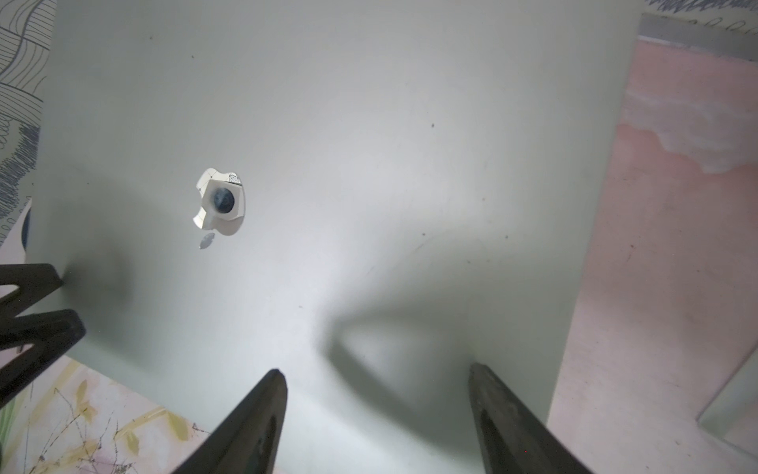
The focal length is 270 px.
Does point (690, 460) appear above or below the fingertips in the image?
Point (690, 460) appears below the fingertips in the image.
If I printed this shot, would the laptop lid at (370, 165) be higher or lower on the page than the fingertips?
In the shot, the laptop lid at (370, 165) appears higher than the fingertips.
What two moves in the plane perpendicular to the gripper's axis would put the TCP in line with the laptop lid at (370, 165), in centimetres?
It's 0.3 centimetres left and 6.2 centimetres up in the gripper's frame.
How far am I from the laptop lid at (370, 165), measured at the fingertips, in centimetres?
The laptop lid at (370, 165) is 7.7 centimetres away.
